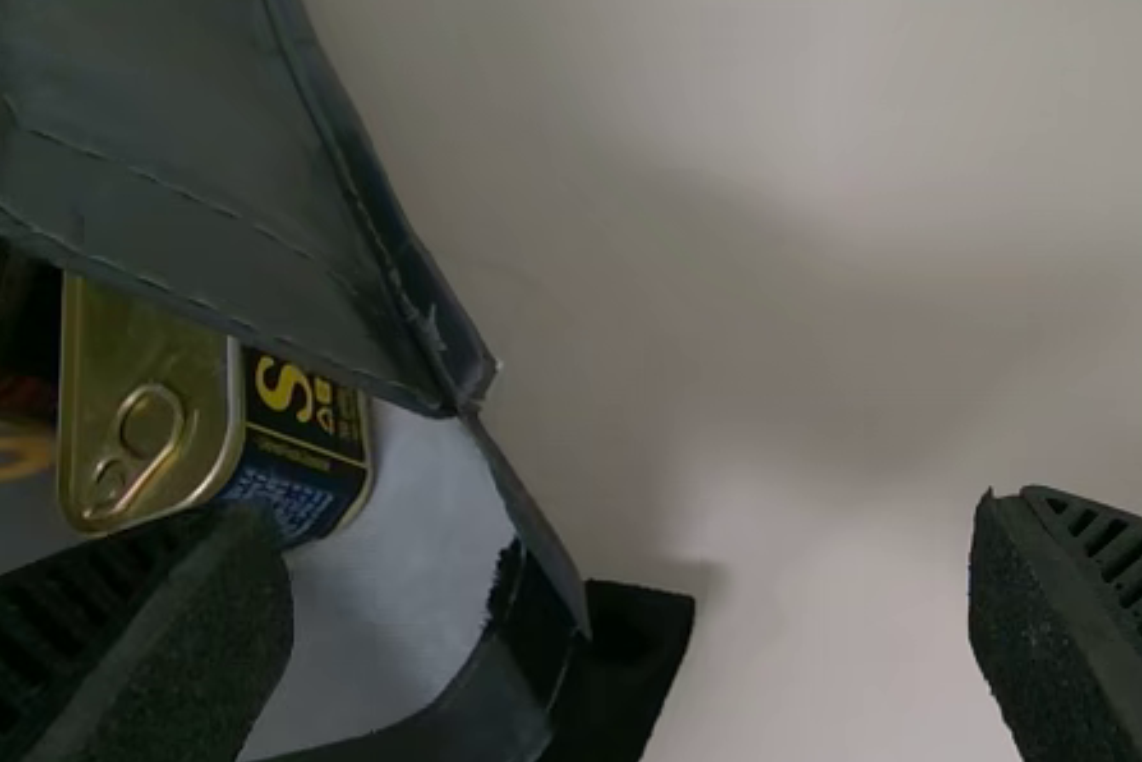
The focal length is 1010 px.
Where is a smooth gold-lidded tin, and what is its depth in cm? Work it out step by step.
Location: (180, 418)
Edge pixels: (60, 403), (365, 423)
Size in pixels = sqrt((365 - 60)**2 + (423 - 403)**2) = 306 px
Physical size ~ 7.1 cm
Depth = focal length * physical size / size in pixels = 1010 * 7.1 / 306 = 23.4 cm
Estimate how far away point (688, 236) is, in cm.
24.4
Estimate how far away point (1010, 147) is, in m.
0.22
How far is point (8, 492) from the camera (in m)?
0.29
